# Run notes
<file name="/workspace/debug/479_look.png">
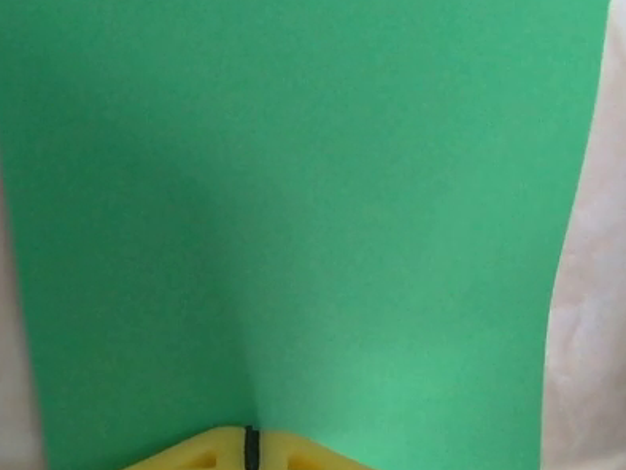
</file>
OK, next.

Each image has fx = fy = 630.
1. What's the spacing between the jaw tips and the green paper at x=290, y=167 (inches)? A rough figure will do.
2 inches.
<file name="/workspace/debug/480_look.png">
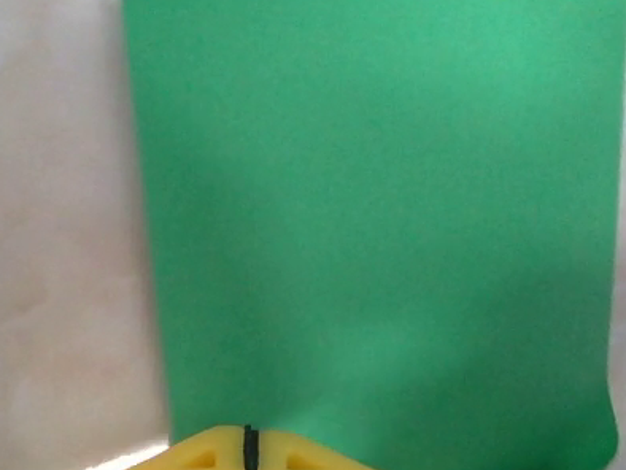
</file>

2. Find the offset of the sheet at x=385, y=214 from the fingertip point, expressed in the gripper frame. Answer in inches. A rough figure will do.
Right 1 inch / up 1 inch / forward 1 inch.
